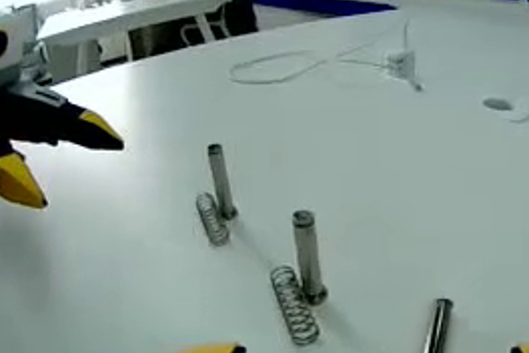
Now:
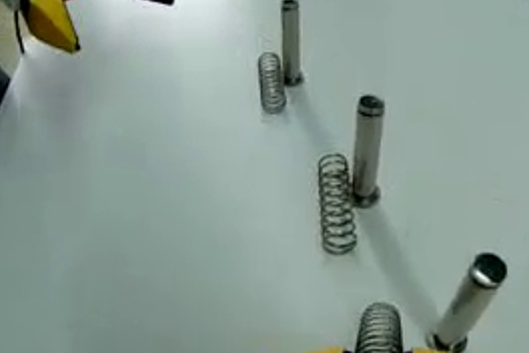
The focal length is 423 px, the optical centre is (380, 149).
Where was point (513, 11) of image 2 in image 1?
[405, 107]
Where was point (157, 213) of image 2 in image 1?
[143, 344]
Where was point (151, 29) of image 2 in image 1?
[91, 184]
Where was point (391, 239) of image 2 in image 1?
[347, 322]
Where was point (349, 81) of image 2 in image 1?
[277, 204]
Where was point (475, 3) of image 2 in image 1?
[370, 109]
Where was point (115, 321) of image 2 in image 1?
out of view
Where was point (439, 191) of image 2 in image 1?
[376, 275]
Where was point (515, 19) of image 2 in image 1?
[408, 114]
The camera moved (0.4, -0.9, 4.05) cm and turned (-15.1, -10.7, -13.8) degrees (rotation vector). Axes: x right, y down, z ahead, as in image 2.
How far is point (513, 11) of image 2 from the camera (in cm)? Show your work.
Match in image 1: (405, 107)
Lens distortion: too large to triangulate
Depth ≈ 41.9 cm
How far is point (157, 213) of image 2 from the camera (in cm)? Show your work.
Match in image 1: (143, 344)
Lens distortion: too large to triangulate
Depth ≈ 18.9 cm
